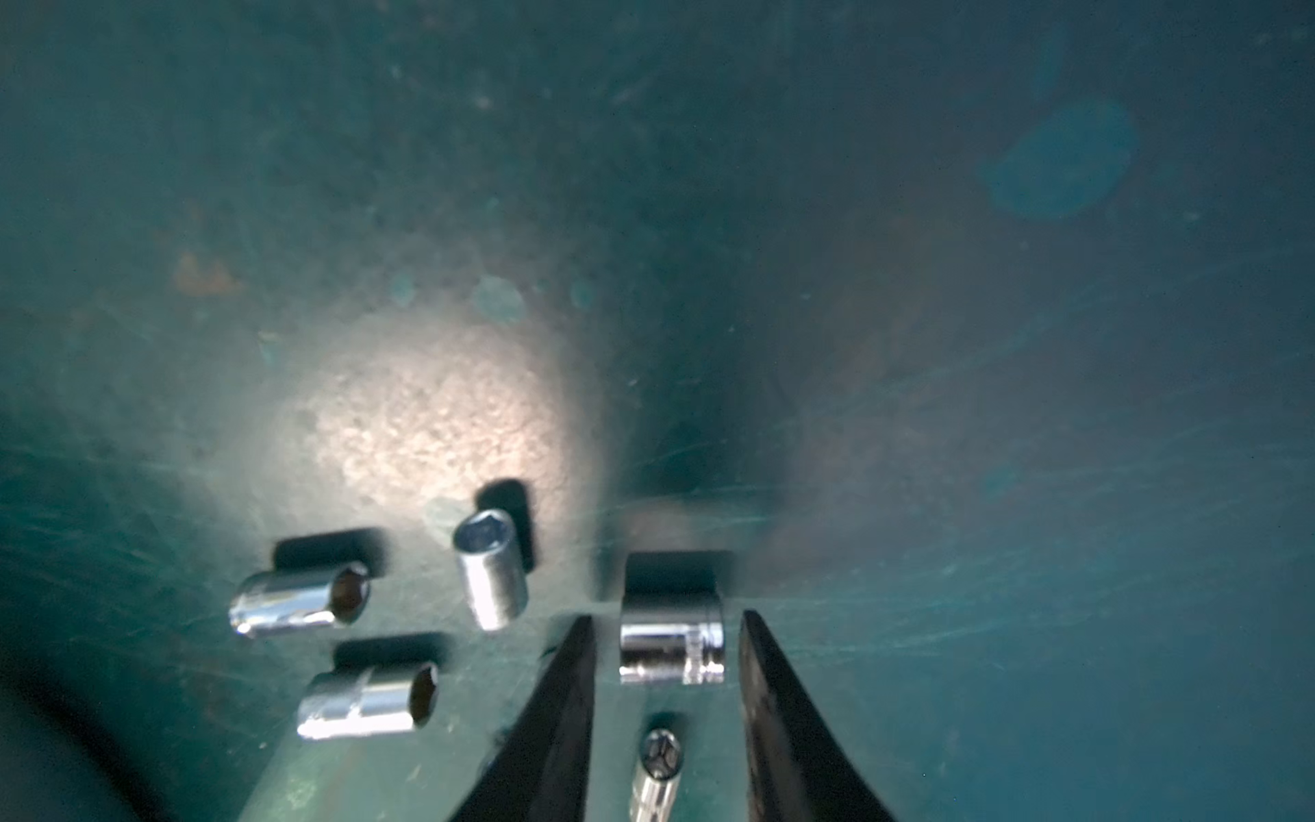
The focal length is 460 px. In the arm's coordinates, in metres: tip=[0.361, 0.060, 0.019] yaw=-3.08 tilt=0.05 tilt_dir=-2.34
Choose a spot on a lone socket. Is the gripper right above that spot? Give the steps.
Lone socket: at (672, 644)
Spot straight below the gripper: (678, 664)
Offset right in the image: about -0.002 m
Offset up in the image: about 0.007 m
Image right, in the arm's axes = (cos(yaw), sin(yaw)) = (cos(-3.08), sin(-3.08)) = (-0.998, -0.062)
Image up, in the arm's axes = (-sin(yaw), cos(yaw)) = (0.062, -0.998)
Move = offset right * image right + offset up * image up = -0.002 * (-0.998, -0.062) + 0.007 * (0.062, -0.998) = (0.002, -0.007) m
Target = tip + move = (0.361, 0.060) + (0.002, -0.007) = (0.363, 0.053) m
Length of the move = sqrt(0.002^2 + (-0.007)^2) = 0.007 m
Lined up (within 0.02 m)? 0.007 < 0.02, so yes
